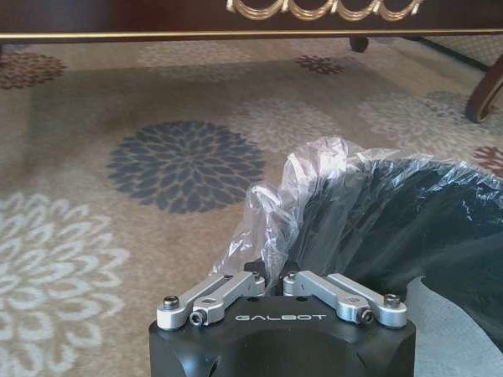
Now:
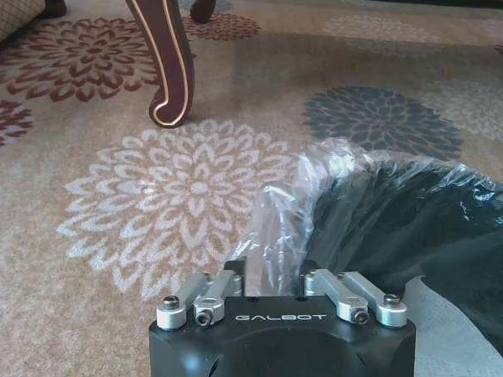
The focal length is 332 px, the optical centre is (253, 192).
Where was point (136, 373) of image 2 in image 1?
out of view
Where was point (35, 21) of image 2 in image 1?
out of view
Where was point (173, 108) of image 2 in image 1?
out of view
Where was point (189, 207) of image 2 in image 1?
out of view
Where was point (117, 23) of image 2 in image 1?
out of view
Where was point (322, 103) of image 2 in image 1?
[130, 148]
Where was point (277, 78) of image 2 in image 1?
[80, 127]
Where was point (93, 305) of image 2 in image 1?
out of view
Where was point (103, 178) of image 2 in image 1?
out of view
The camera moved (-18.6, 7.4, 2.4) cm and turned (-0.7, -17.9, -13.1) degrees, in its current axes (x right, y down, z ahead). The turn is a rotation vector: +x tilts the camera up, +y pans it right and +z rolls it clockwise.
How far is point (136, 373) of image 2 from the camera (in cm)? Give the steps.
Match in image 1: out of view, so can't triangulate
Depth by eye ≈ 37.7 cm
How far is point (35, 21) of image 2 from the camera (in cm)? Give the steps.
Match in image 1: out of view, so can't triangulate
Depth by eye ≈ 110.8 cm
